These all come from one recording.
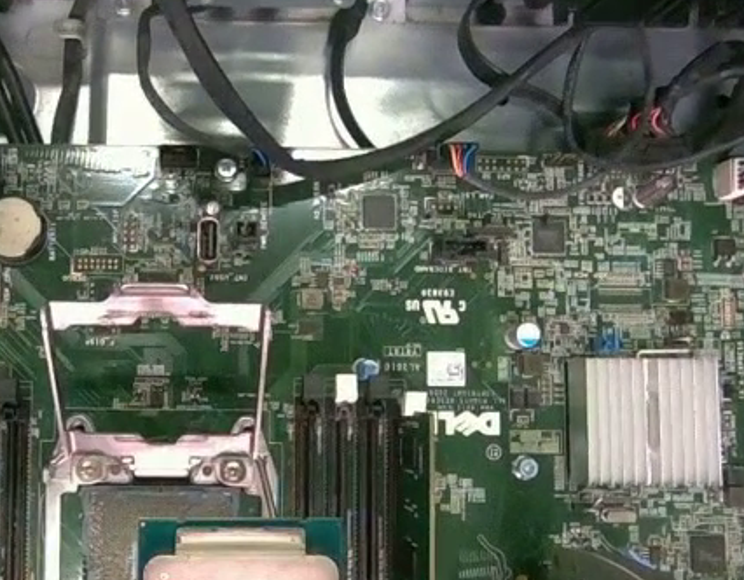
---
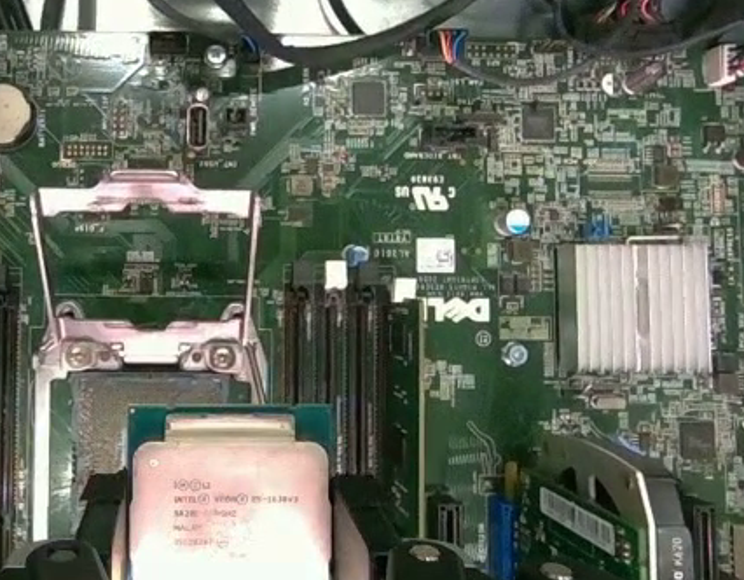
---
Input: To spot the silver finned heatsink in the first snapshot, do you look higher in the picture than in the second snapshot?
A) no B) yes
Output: A) no
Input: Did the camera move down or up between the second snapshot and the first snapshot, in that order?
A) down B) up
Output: B) up
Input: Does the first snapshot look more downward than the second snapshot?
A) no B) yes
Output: A) no
